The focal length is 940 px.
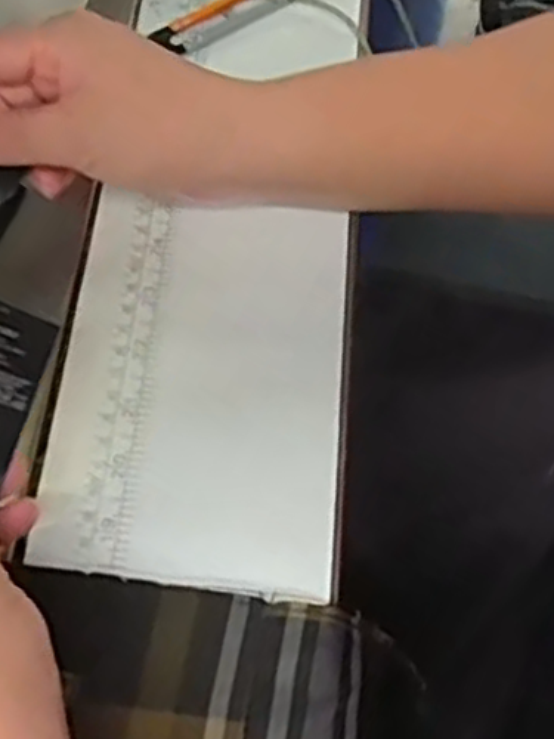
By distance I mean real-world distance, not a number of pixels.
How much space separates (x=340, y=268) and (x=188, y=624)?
159 millimetres

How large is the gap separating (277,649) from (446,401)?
0.22m

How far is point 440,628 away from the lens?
516 mm

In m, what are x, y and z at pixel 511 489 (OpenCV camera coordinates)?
(0.129, 0.065, 0.524)

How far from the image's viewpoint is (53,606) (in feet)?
1.19

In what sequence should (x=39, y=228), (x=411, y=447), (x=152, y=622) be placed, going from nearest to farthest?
(x=152, y=622), (x=39, y=228), (x=411, y=447)

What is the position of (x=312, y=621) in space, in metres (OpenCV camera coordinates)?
(0.013, 0.089, 0.356)

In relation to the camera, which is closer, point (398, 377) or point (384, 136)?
point (384, 136)

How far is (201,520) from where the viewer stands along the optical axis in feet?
1.24

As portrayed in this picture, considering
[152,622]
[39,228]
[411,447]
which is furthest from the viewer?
[411,447]

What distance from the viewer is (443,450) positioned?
0.53 m

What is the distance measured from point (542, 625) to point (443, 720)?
70mm

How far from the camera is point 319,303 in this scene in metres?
0.41

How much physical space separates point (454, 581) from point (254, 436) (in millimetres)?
187

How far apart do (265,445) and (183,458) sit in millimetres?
33

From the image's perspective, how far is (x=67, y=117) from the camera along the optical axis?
0.37m

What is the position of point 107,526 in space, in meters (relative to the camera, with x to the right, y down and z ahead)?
(-0.065, 0.059, 0.379)

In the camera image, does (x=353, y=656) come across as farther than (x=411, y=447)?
No

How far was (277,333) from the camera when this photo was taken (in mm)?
409

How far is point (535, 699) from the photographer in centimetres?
50.1

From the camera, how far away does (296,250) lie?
421 mm

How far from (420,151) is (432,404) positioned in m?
0.19
